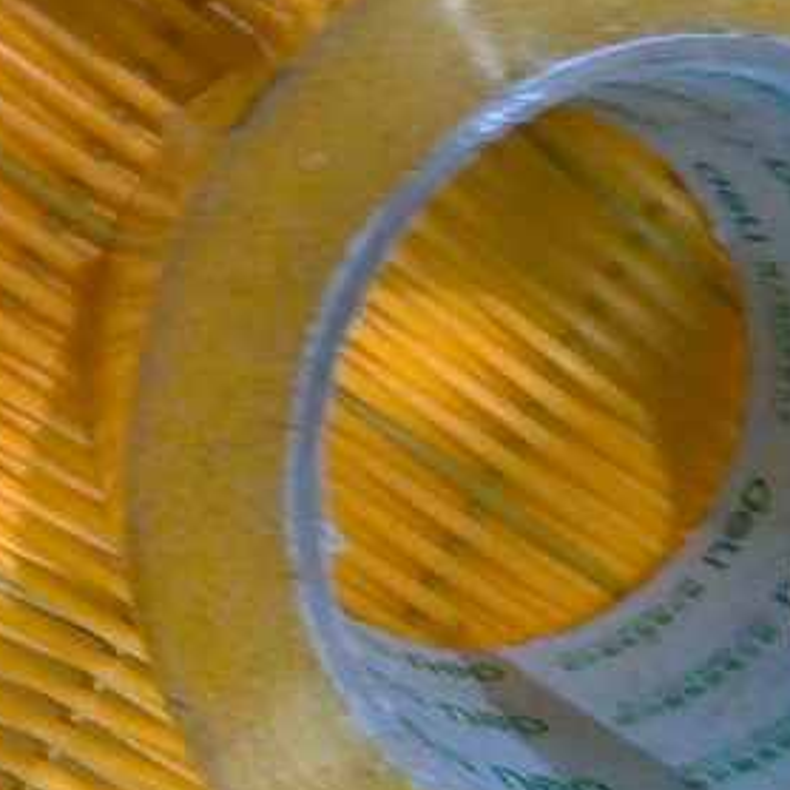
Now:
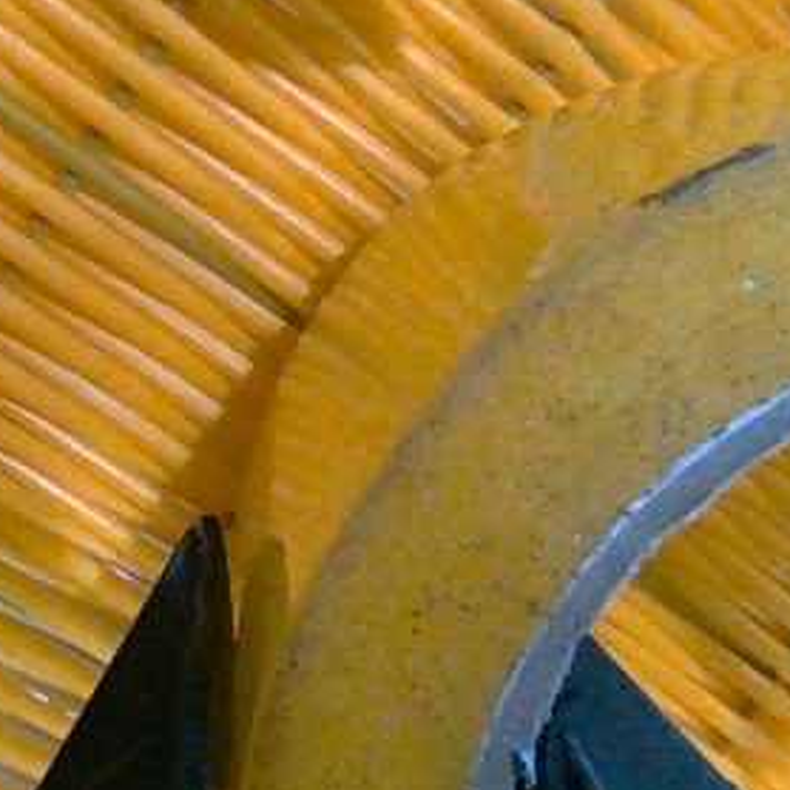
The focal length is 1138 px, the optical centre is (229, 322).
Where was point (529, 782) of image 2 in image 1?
on the gripper
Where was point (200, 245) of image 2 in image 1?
hidden
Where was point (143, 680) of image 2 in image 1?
on the gripper
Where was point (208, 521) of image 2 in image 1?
on the gripper
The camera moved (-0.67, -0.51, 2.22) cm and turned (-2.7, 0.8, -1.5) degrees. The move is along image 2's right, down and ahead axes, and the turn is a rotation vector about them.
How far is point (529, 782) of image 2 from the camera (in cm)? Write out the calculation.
Match in image 1: it moves with the camera, so can't triangulate
Depth ≈ 7.5 cm
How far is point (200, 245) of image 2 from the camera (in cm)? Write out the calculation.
Match in image 1: hidden, so can't triangulate
Depth ≈ 12.4 cm
